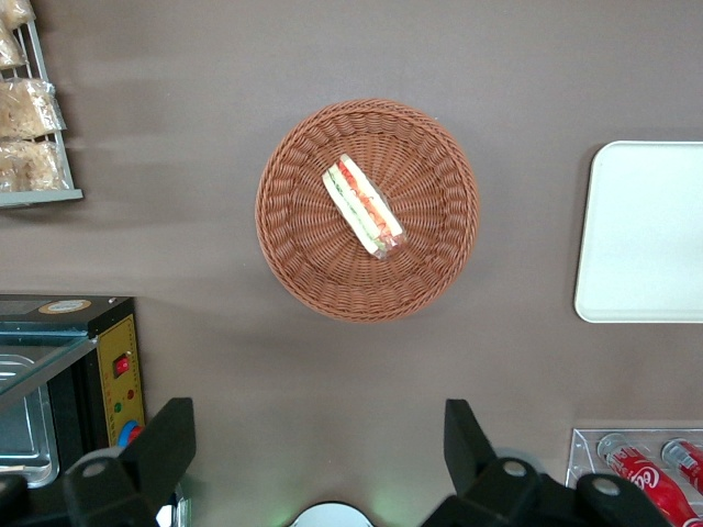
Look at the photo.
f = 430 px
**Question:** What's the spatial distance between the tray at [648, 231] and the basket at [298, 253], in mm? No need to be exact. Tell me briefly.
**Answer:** That's roughly 510mm.

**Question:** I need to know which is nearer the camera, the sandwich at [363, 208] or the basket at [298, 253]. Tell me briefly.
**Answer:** It looks like the sandwich is nearer.

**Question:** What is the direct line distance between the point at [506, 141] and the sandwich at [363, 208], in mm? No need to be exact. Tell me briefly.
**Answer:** The distance is about 240mm.

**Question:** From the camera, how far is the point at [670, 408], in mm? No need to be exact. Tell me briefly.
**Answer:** Looks like 684mm.

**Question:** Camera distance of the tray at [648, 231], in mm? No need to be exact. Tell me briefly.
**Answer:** It's roughly 617mm from the lens.

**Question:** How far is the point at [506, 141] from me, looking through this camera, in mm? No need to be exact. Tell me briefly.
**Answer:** The point at [506, 141] sits about 591mm away.

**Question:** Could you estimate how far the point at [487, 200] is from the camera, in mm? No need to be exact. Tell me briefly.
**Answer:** The point at [487, 200] sits about 609mm away.

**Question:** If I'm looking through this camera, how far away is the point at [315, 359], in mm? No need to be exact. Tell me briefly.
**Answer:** About 665mm from the camera.

